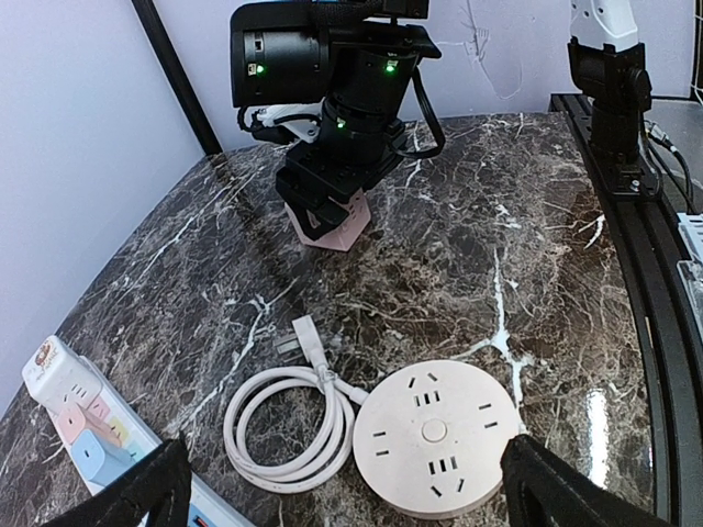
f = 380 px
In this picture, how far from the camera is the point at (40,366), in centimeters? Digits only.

26.0

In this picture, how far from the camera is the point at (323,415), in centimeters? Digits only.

26.2

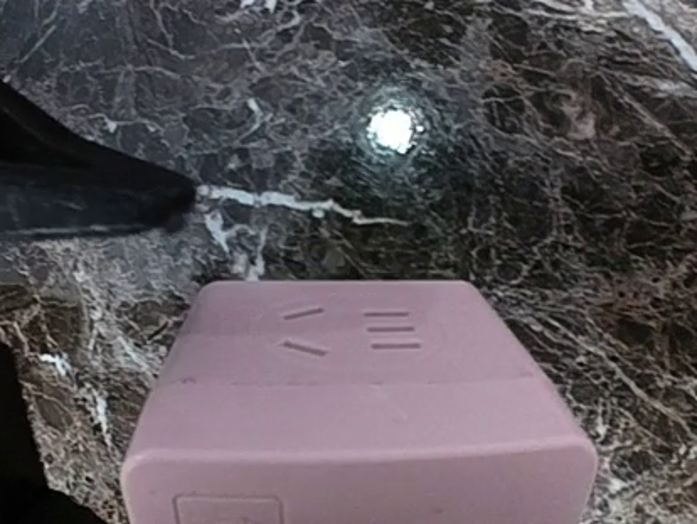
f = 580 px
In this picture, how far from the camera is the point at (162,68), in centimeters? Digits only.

26.9

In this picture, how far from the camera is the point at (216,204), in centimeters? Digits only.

24.9

